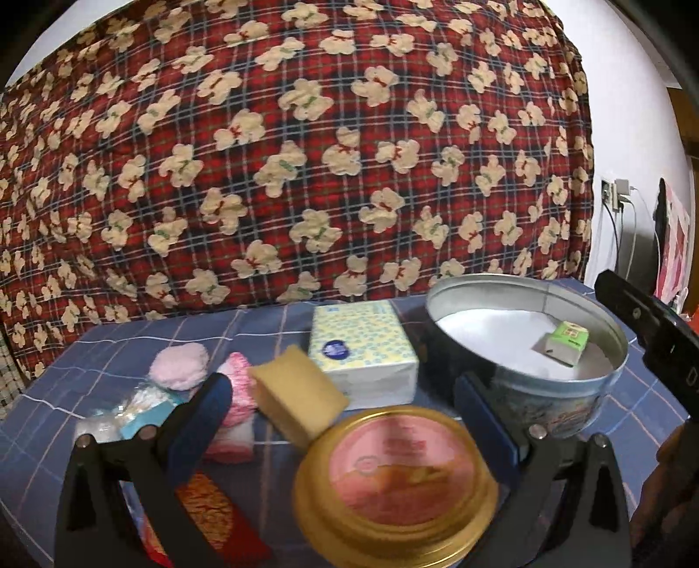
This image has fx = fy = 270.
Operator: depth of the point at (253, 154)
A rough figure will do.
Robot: Its depth is about 13 inches.
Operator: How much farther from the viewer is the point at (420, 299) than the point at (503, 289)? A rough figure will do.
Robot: Looks like 3 inches.
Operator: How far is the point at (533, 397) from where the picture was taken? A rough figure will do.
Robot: It's roughly 6 inches from the lens.
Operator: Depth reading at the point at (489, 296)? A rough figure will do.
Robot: Close to 15 inches.
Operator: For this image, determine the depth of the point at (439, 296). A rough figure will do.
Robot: 14 inches from the camera.
